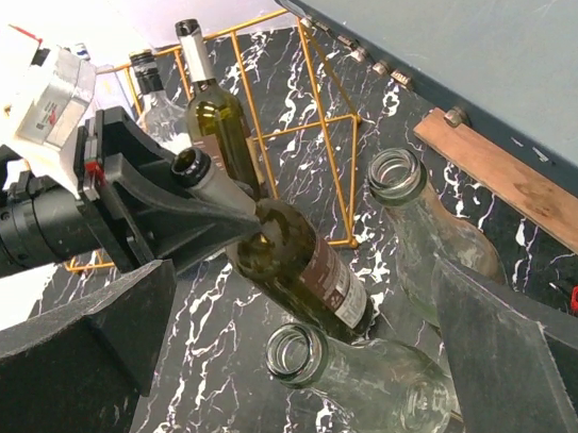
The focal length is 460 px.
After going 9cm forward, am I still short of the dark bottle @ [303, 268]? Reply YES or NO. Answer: YES
